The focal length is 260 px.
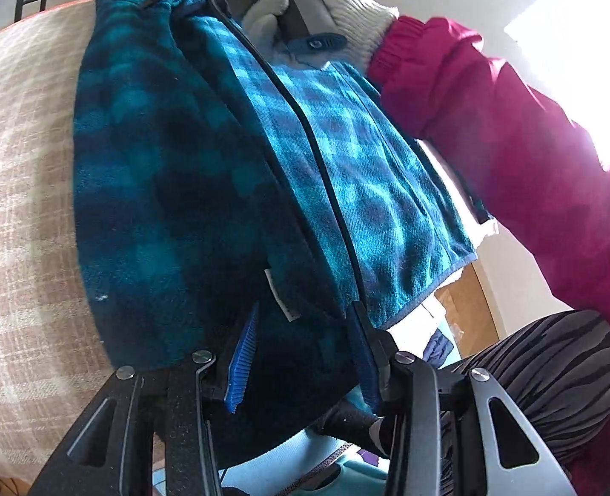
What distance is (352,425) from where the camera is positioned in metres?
0.386

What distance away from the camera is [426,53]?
4.90 inches

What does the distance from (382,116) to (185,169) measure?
28.9cm

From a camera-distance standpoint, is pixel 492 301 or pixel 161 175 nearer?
pixel 161 175

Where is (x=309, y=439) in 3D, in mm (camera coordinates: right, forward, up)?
(9, 393, -360)

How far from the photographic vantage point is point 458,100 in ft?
0.433

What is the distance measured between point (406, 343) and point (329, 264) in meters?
0.461

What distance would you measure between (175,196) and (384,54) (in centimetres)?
17.1

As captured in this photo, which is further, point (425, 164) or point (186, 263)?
point (425, 164)

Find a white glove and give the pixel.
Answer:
(342,5)

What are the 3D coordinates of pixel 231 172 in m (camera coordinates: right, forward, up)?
(-0.047, 0.157, 0.048)

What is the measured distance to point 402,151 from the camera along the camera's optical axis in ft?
1.027

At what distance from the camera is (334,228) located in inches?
7.70

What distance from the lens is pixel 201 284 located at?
0.131 metres

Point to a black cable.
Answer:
(321, 171)

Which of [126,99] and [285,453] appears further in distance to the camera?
[285,453]

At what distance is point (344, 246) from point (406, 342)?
44.9cm

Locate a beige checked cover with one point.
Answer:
(10, 193)

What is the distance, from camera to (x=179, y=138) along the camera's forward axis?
149 millimetres

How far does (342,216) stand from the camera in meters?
0.207
